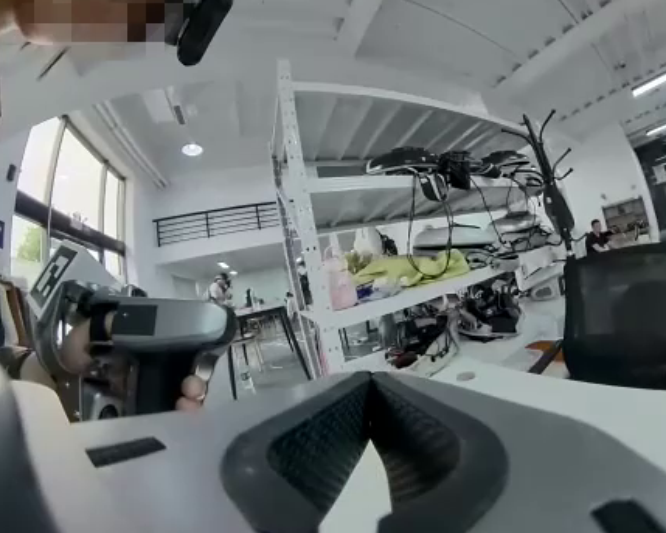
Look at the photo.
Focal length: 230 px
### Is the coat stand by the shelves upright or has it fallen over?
The coat stand is upright.

### Is point (387, 139) further away from the camera than point (388, 303)? (Y/N)
Y.

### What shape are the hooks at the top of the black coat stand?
They are curved prongs that branch outward and upward.

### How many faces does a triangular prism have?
A triangular prism has five faces.

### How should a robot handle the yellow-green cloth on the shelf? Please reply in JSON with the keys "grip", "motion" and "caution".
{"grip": "pinch a loose fold of the fabric", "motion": "lift slowly and keep clear of the shelf posts", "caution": "check that no hanging cables or nearby items get dragged along"}

